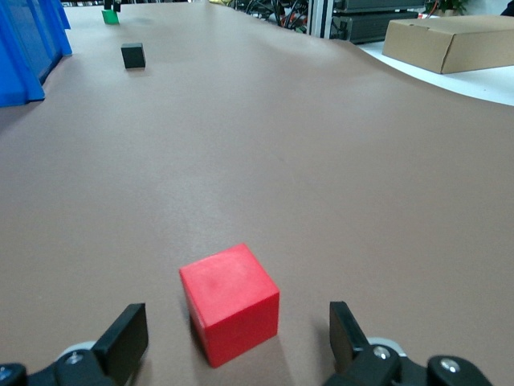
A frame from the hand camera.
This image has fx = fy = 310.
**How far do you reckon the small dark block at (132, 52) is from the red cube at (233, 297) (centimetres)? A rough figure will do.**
~55cm.

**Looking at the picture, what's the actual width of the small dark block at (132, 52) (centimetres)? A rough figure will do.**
~4cm.

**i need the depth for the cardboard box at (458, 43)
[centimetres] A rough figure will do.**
~53cm.

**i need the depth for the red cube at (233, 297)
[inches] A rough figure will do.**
~5in.

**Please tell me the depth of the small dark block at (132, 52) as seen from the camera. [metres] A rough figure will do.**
~0.54m.

